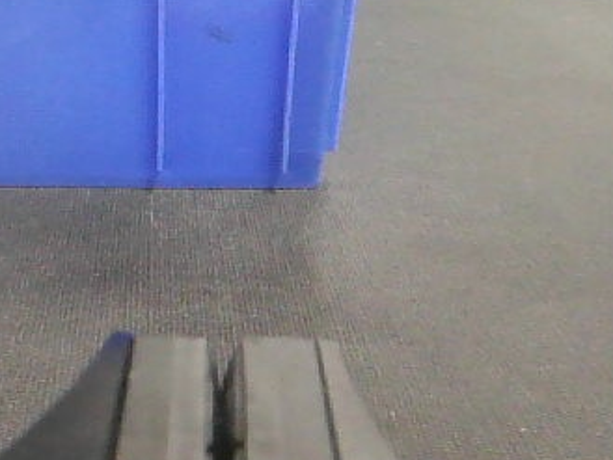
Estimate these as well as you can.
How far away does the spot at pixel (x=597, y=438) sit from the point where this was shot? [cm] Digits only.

34.4

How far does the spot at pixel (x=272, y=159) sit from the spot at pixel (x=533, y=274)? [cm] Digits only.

14.4

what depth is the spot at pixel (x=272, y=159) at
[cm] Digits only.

49.6

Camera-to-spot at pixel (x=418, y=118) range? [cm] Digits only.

63.6

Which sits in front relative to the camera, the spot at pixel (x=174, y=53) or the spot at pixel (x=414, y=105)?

spot at pixel (x=174, y=53)

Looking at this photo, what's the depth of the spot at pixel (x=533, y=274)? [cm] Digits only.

45.1

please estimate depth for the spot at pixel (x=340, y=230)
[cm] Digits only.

47.1

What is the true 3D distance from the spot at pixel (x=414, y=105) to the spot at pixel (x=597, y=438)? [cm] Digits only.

35.6

